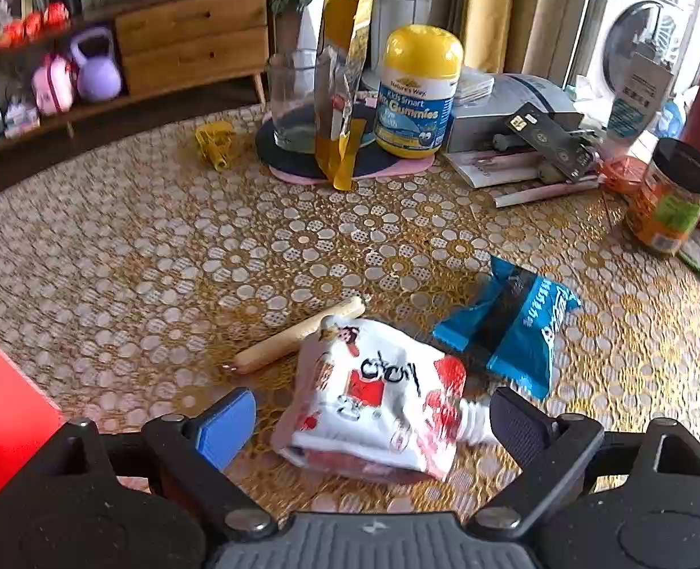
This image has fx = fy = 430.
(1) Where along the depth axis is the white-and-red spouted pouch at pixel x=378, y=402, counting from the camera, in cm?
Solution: 18.1
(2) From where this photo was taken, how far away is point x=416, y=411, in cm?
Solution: 18.0
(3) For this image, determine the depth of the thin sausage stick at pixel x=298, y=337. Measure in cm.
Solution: 23.0
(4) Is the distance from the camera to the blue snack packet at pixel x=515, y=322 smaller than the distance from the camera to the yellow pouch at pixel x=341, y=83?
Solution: yes
